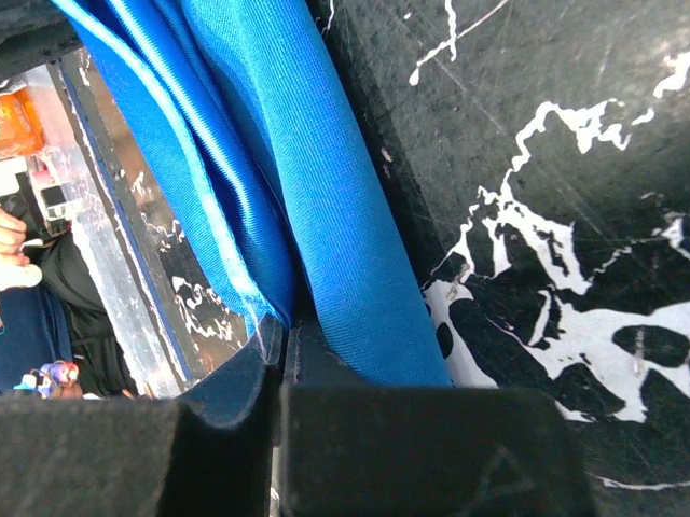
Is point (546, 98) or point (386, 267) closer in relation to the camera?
point (546, 98)

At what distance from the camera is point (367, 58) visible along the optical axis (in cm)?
9.5

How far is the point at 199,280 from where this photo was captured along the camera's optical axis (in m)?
0.246

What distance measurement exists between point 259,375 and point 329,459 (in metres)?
0.060

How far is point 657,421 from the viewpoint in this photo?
74 mm

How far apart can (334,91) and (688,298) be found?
7.0cm

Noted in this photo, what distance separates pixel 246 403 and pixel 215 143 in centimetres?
7.1

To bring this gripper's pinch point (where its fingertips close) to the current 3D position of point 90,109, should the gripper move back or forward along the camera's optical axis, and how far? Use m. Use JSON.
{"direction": "forward", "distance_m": 0.175}

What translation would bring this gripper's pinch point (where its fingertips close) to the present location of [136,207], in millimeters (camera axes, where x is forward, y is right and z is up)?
(158, -123, 54)

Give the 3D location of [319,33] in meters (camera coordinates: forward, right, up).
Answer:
(0.102, -0.006, 0.049)

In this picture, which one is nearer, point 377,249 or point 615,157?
point 615,157

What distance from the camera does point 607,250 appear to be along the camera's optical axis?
7.1 centimetres

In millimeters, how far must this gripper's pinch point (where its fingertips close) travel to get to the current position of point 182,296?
163

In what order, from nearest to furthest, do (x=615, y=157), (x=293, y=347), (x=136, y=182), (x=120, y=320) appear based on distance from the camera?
1. (x=615, y=157)
2. (x=293, y=347)
3. (x=136, y=182)
4. (x=120, y=320)

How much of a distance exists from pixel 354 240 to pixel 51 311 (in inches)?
42.04

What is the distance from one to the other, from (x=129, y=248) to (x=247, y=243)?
288mm

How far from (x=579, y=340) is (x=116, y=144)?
0.964 feet

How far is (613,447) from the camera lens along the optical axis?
0.267 ft

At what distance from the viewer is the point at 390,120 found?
9.5cm

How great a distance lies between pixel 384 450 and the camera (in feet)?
0.102

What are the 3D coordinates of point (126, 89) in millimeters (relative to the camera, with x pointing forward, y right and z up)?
(131, -63, 49)

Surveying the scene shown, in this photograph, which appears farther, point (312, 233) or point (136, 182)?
point (136, 182)

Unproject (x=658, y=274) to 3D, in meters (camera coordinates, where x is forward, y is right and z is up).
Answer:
(0.066, 0.043, -0.002)

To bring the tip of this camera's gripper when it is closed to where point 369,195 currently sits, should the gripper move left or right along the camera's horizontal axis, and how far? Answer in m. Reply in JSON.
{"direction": "right", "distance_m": 0.023}

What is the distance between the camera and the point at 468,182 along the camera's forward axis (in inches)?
3.37

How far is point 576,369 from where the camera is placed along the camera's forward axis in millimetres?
82

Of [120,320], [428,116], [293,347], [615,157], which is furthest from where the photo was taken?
[120,320]
